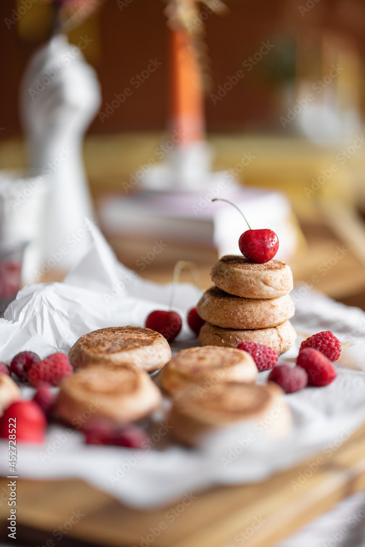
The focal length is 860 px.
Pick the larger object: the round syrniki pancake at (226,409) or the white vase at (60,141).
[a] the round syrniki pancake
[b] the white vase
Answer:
[b] the white vase
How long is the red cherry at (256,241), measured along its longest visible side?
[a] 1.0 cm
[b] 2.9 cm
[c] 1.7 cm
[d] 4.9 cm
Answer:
[d] 4.9 cm
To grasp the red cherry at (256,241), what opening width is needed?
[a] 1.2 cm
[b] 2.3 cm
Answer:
[b] 2.3 cm
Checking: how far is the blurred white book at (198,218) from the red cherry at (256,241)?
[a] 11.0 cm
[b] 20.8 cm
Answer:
[b] 20.8 cm
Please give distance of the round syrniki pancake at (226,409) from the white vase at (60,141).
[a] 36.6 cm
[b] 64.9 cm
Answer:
[a] 36.6 cm
